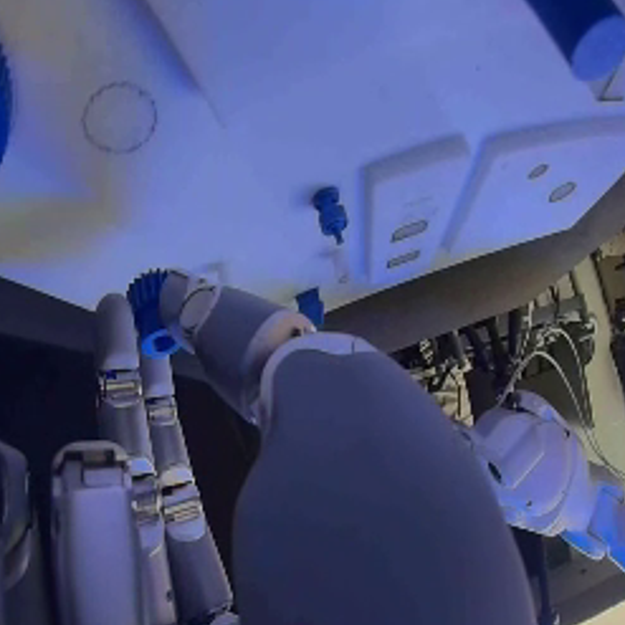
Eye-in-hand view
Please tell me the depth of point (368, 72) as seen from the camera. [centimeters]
11.6 cm.

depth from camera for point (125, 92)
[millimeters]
88 mm.

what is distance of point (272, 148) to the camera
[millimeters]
135 mm.

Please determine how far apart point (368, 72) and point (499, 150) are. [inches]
3.7 in.

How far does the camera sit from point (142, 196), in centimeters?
12.7 cm.

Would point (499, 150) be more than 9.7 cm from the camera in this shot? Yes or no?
Yes.

